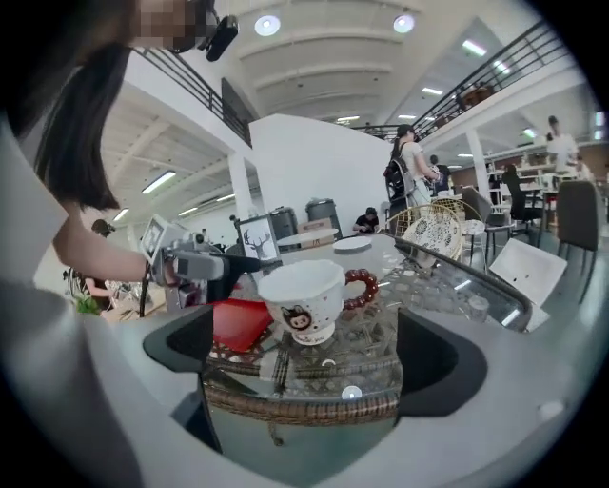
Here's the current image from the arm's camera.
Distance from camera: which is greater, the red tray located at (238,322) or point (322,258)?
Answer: Point (322,258) is deeper.
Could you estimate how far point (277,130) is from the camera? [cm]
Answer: Somewhere near 296.5 centimetres.
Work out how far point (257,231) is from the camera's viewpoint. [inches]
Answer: That's 23.0 inches.
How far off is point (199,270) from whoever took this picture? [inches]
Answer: Maybe 5.9 inches.
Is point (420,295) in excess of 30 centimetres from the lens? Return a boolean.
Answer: false
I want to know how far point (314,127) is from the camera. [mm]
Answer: Roughly 2880 millimetres from the viewpoint.
